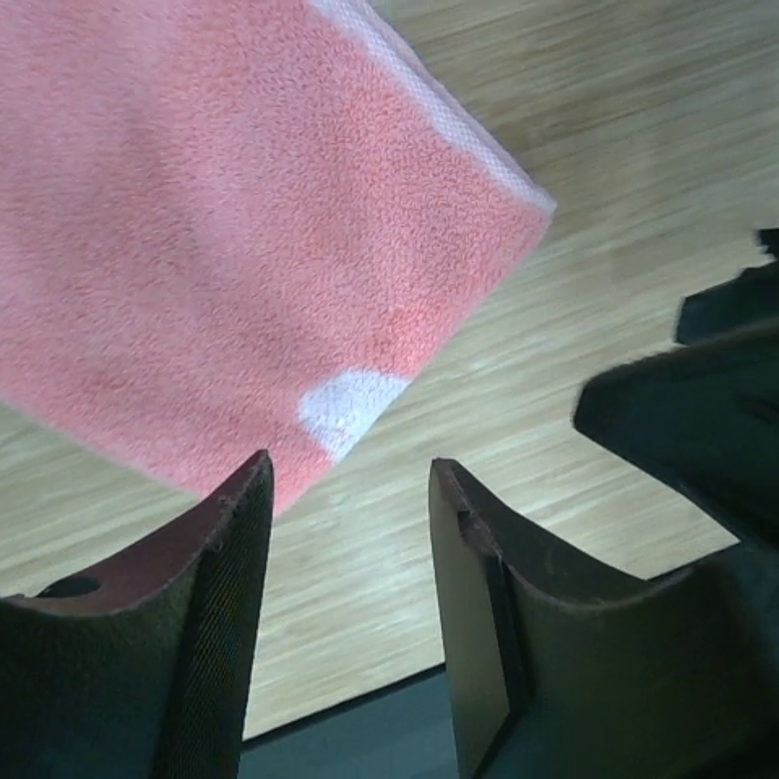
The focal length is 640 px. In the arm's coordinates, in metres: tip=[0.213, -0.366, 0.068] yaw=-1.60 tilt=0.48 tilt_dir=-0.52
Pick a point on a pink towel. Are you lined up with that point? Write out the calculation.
Pink towel: at (190, 228)
Going straight down, the gripper lands at: (323, 398)
Error right in the image ~ -0.032 m
Error up in the image ~ 0.051 m
Image right, in the arm's axes = (cos(yaw), sin(yaw)) = (cos(-1.60), sin(-1.60)) = (-0.029, -1.000)
Image up, in the arm's axes = (-sin(yaw), cos(yaw)) = (1.000, -0.029)
Move = error right * image right + error up * image up = -0.032 * (-0.029, -1.000) + 0.051 * (1.000, -0.029) = (0.052, 0.031) m
New position = tip + move = (0.213, -0.366) + (0.052, 0.031) = (0.265, -0.335) m
Length of the move = sqrt(0.052**2 + 0.031**2) = 0.061 m
Lined up (within 0.02 m)? 0.061 >= 0.02, so no
